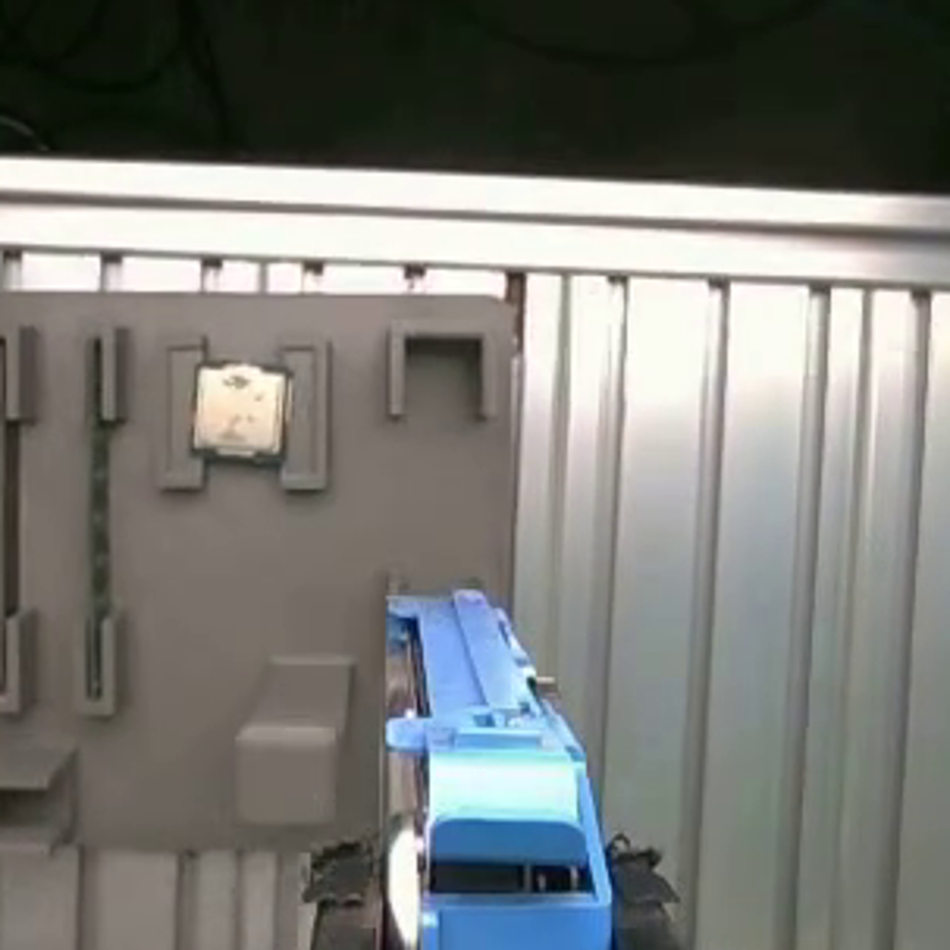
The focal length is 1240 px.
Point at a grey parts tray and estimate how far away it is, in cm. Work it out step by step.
Location: (214, 471)
Endpoints: (246, 299), (246, 848)
Size in the image = 848 − 299 = 549 px
Physical size ≈ 21.3 cm
Distance = focal length × physical size ÷ size in the image = 1240 × 21.3 ÷ 549 = 48.1 cm
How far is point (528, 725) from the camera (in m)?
0.160
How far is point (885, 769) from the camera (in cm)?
48.6
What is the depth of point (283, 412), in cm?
46.6
